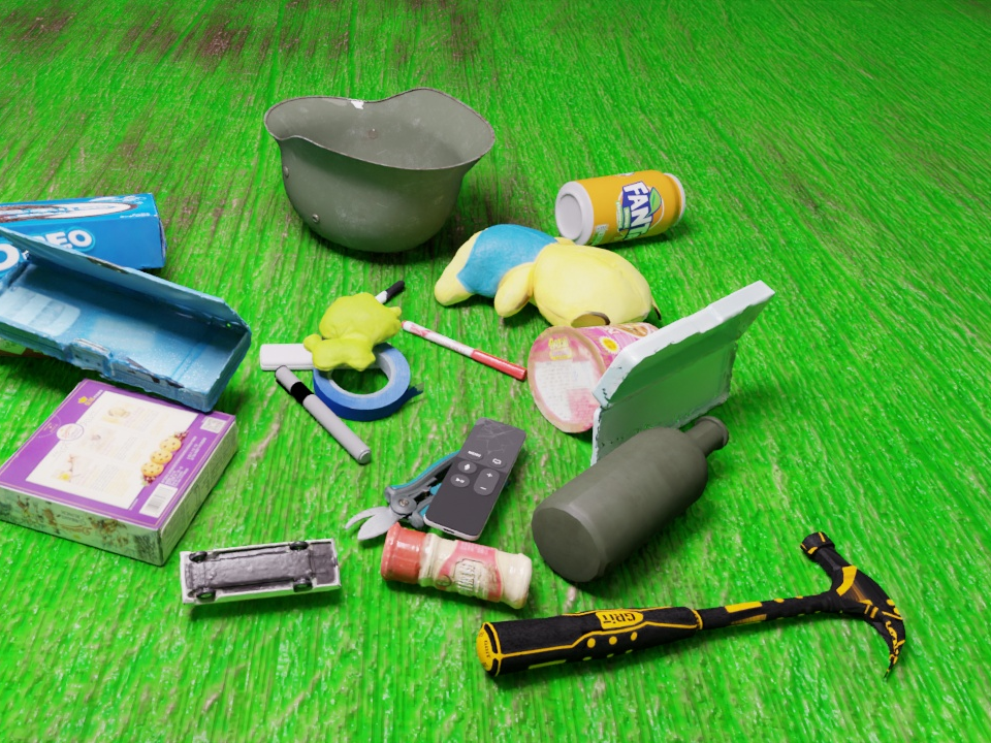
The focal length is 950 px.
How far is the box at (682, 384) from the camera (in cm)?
82.5
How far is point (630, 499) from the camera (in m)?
0.722
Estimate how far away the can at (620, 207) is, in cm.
114.0
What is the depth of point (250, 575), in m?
0.665
